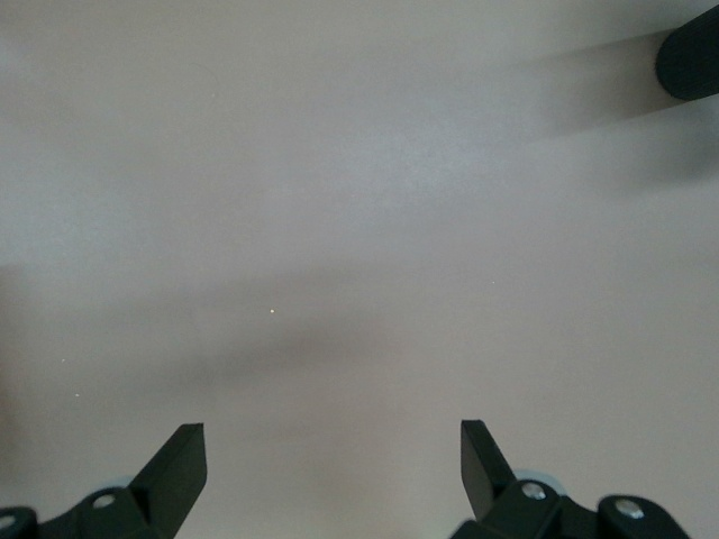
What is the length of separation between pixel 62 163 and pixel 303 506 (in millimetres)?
601

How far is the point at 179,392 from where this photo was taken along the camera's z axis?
63.0 centimetres

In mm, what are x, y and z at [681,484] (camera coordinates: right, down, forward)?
(478, 320, 646)

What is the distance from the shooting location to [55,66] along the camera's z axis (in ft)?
1.86

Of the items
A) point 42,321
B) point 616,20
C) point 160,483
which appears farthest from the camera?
point 42,321

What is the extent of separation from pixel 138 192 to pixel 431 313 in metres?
0.44

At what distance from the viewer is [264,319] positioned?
0.61m

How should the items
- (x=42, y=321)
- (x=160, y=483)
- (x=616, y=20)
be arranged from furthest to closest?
(x=42, y=321) > (x=616, y=20) > (x=160, y=483)

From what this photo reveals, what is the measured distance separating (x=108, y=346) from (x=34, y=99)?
347mm

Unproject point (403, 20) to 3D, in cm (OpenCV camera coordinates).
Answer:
(5.3, -32.2, 55.5)

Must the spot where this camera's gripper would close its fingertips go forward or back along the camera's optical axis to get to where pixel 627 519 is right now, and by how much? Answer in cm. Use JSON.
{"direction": "back", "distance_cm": 7.1}

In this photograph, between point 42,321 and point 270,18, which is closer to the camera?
point 270,18

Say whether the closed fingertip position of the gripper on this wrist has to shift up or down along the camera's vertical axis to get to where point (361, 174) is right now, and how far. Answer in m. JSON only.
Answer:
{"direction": "up", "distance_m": 0.189}

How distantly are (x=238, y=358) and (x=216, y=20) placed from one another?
454 mm

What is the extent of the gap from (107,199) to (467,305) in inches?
20.41

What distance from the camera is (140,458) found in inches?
25.42

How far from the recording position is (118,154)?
0.58m

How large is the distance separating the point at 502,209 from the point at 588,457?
393 mm

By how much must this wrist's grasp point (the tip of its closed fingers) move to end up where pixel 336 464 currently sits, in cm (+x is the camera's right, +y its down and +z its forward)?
(-2.8, 22.8, 48.1)

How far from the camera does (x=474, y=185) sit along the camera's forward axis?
585 millimetres

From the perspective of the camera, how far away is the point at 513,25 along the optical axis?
0.56m

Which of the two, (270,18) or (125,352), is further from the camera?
(125,352)

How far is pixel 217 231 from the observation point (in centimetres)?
59.6

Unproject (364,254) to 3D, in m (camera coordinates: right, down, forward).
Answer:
(0.003, -0.023, 0.599)

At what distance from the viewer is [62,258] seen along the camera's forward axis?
0.60 metres

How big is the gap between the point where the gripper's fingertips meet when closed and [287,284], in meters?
0.45

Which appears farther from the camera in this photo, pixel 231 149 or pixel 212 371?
pixel 212 371
